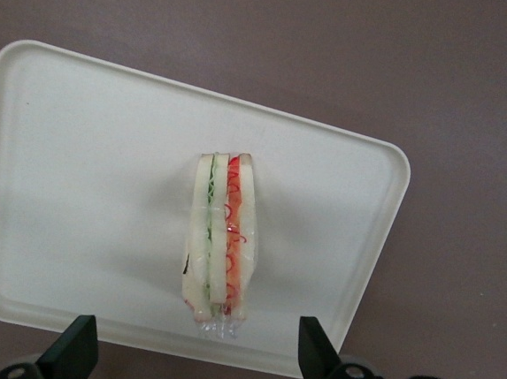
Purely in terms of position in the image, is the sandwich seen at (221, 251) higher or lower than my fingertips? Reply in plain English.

The sandwich seen at (221, 251) is higher in the image.

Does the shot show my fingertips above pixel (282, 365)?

Yes.

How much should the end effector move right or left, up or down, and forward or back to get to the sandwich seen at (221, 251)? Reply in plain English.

Getting the fingertips onto the sandwich seen at (221, 251) requires moving 9 mm to the right, 7 mm up and 95 mm forward.

